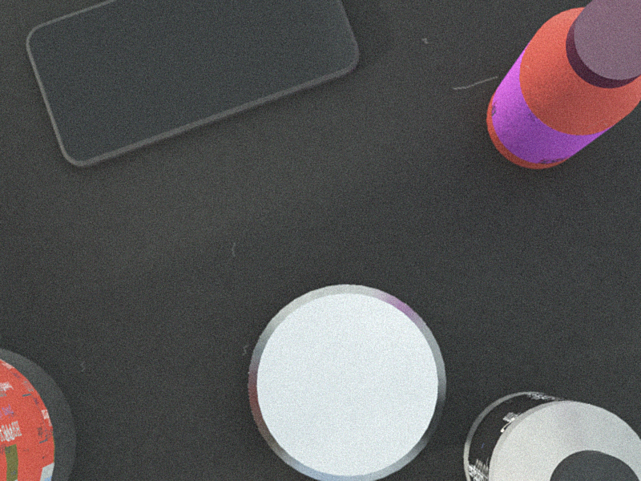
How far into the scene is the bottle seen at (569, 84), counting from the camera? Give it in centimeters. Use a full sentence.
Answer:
Looking through the camera, the bottle seen at (569, 84) is about 39.4 centimetres away.
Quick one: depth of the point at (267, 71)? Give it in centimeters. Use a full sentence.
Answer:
The point at (267, 71) is at a depth of 50.6 centimetres.
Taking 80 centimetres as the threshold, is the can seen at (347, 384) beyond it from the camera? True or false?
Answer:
False
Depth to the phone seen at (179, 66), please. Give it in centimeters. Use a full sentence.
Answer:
Along the camera's viewing axis, the phone seen at (179, 66) is 50.6 centimetres out.
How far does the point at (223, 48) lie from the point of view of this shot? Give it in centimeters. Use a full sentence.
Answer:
The point at (223, 48) is at a depth of 50.7 centimetres.
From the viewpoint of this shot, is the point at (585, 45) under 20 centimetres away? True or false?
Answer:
False
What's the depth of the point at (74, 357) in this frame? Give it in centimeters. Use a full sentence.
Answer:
The point at (74, 357) sits 50.2 centimetres from the camera.
